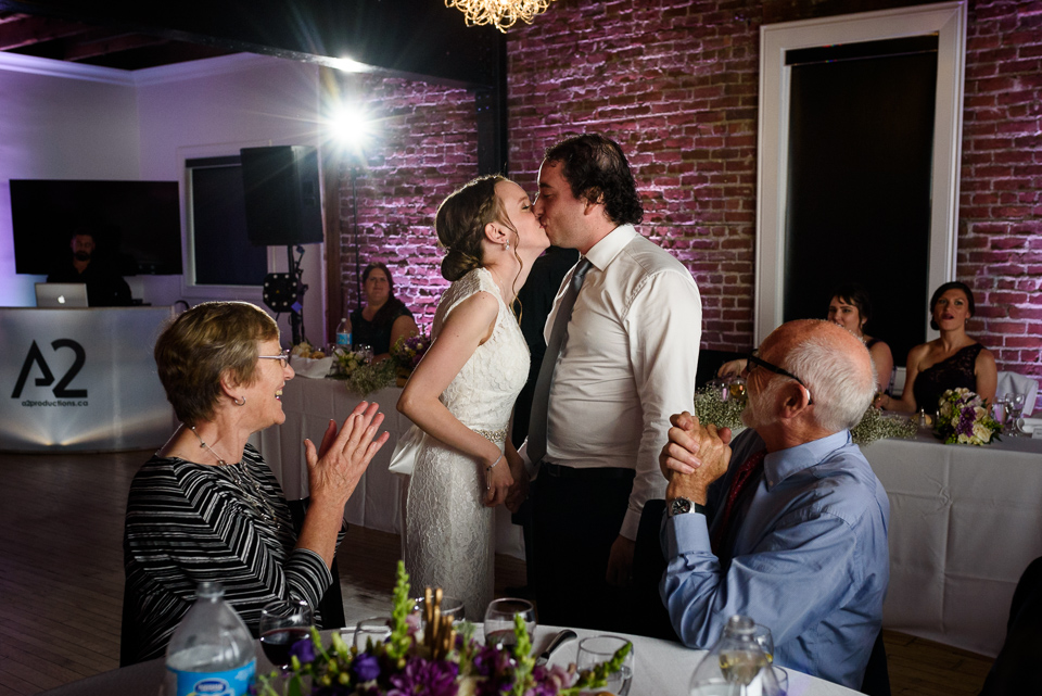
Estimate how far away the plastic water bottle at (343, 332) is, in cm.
556.6
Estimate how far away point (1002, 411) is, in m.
3.494
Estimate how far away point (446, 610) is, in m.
1.261
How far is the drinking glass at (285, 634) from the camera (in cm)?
129.3
